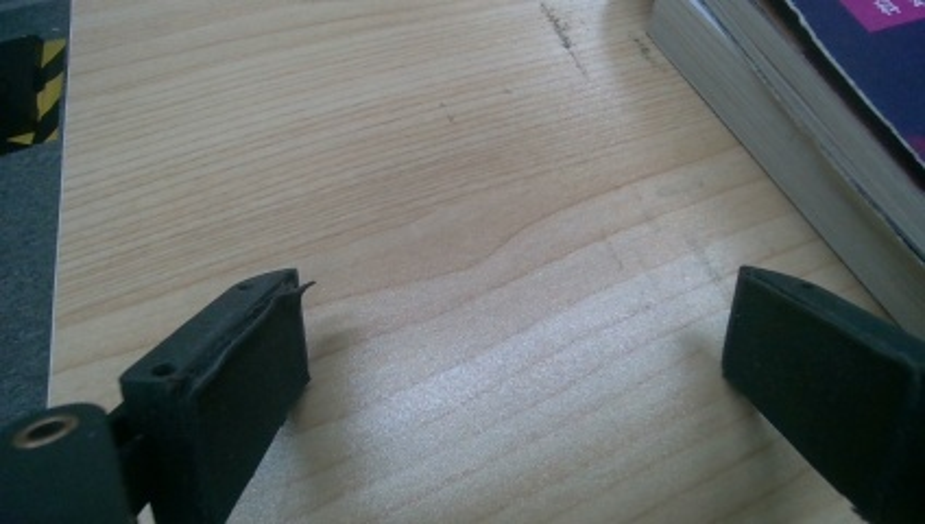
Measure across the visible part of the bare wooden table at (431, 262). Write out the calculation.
Real size ≈ 18.8 cm
Opposite edges: (59, 262), (841, 262)
Size in pixels = 841 - 59 = 782 px
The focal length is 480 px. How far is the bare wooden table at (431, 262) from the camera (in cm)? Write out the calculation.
Depth = focal length · real size / size in pixels = 480 · 18.8 / 782 = 11.5 cm
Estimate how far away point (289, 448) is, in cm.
9.5
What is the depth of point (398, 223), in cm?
11.8
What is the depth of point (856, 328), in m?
0.06
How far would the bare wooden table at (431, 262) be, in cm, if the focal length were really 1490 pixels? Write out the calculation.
Depth = focal length · real size / size in pixels = 1490 · 18.8 / 782 = 35.8 cm
